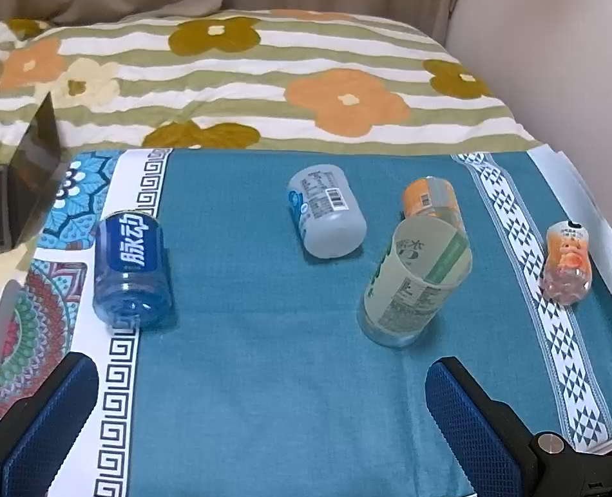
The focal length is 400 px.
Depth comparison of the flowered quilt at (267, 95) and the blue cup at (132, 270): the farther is the flowered quilt.
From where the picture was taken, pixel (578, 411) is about 0.314 metres away.
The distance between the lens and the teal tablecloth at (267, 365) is 0.318 metres.
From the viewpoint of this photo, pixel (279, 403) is 0.299 metres away.
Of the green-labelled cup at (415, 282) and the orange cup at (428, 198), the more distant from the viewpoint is the orange cup.
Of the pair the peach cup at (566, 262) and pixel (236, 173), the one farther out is pixel (236, 173).
